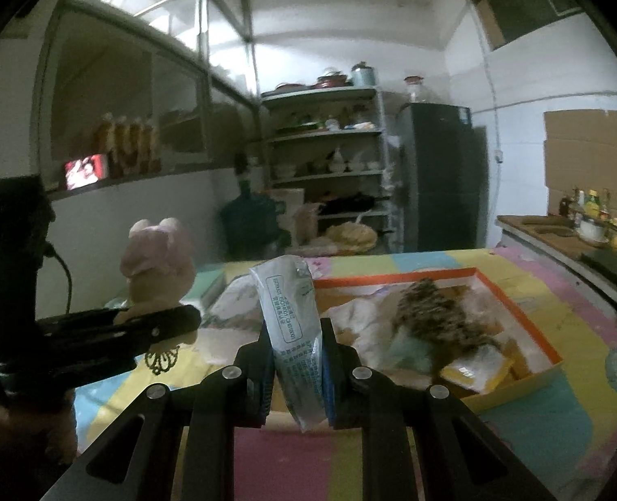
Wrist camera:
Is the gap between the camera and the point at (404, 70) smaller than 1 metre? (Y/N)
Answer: N
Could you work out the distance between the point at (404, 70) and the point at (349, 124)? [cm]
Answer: 90.0
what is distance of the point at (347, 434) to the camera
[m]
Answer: 0.159
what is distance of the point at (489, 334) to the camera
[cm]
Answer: 21.3
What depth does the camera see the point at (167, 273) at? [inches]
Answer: 6.2
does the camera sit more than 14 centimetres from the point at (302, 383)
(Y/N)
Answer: N
